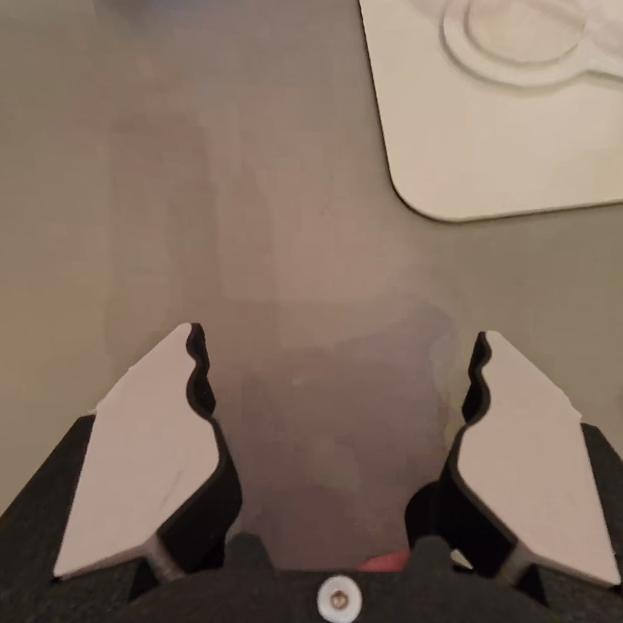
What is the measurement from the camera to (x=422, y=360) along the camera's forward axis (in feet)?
0.496

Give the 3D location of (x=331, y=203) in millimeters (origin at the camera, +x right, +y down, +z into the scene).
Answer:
(11, -53, 189)

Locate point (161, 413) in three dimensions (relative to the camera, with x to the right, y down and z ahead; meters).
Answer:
(-0.035, 0.025, 0.085)

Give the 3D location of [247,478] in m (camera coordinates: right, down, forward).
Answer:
(-0.026, 0.069, 0.141)

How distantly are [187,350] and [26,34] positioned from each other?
0.279 meters

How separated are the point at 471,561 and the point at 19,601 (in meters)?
0.075

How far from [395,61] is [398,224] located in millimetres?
103

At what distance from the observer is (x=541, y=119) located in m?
0.190

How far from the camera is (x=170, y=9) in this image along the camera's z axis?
0.848 ft

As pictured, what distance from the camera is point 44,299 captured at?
0.185 m

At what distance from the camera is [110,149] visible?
219 millimetres

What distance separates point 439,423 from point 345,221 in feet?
0.349

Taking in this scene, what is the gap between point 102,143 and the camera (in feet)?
0.725

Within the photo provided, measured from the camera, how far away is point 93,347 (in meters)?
0.172

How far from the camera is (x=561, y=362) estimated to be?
0.470 feet

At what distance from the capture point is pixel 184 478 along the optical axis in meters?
0.068

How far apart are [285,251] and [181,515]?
0.137 metres
